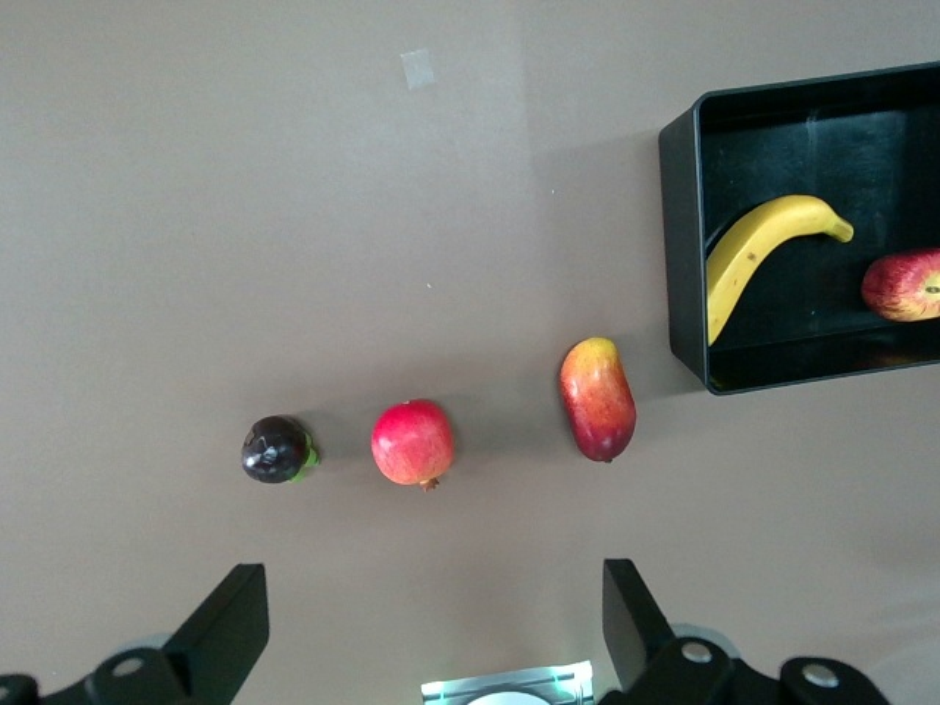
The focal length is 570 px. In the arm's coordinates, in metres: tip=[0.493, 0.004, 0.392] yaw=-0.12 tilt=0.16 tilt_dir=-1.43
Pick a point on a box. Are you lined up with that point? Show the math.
Box: at (685, 251)
Spot straight below the gripper: (446, 326)
Error right in the image: about 0.206 m
Error up in the image: about 0.069 m
Image right, in the arm's axes = (cos(yaw), sin(yaw)) = (cos(-0.12), sin(-0.12)) = (0.993, -0.120)
Image up, in the arm's axes = (-sin(yaw), cos(yaw)) = (0.120, 0.993)
Move = error right * image right + error up * image up = 0.206 * (0.993, -0.120) + 0.069 * (0.120, 0.993) = (0.213, 0.044) m
Goal = tip + move = (0.493, 0.004) + (0.213, 0.044) = (0.706, 0.048) m
Length of the move = sqrt(0.213^2 + 0.044^2) = 0.217 m
Lined up (within 0.02 m)? 0.217 >= 0.02, so no
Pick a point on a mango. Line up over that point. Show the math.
Mango: at (599, 398)
Spot straight below the gripper: (446, 326)
Error right in the image: about 0.139 m
Error up in the image: about -0.063 m
Image right, in the arm's axes = (cos(yaw), sin(yaw)) = (cos(-0.12), sin(-0.12)) = (0.993, -0.120)
Image up, in the arm's axes = (-sin(yaw), cos(yaw)) = (0.120, 0.993)
Move = error right * image right + error up * image up = 0.139 * (0.993, -0.120) + (-0.063) * (0.120, 0.993) = (0.130, -0.079) m
Goal = tip + move = (0.493, 0.004) + (0.130, -0.079) = (0.623, -0.075) m
Length of the move = sqrt(0.130^2 + (-0.079)^2) = 0.152 m
Lined up before the move (within 0.02 m)? 0.152 >= 0.02, so no
